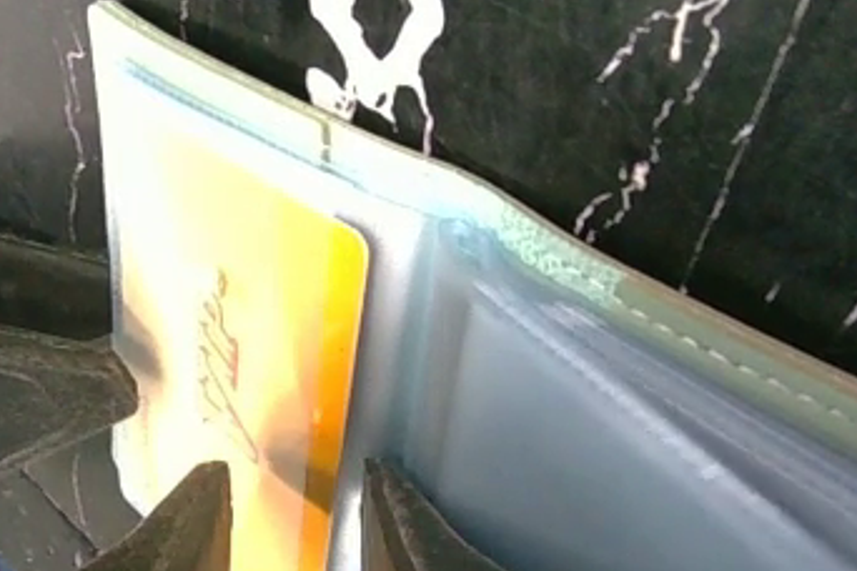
### Would a 0.011 m advance of the TCP along its approach vector fall short of the orange credit card? True or false?
true

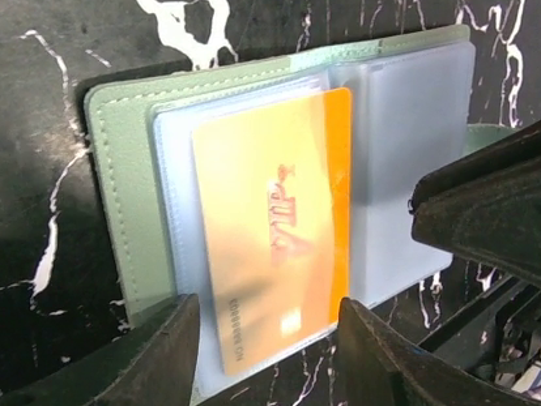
### Would a 0.07 m advance of the TCP along its approach vector fall short of the orange credit card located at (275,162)? True or false?
false

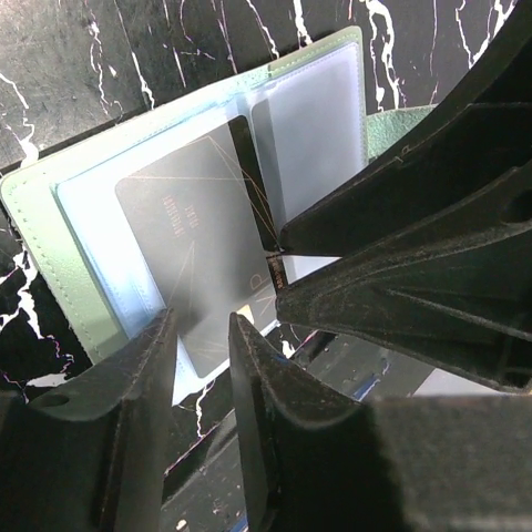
### Would a 0.055 m advance of the TCP along its approach vector fall short of the dark card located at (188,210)? True or false?
false

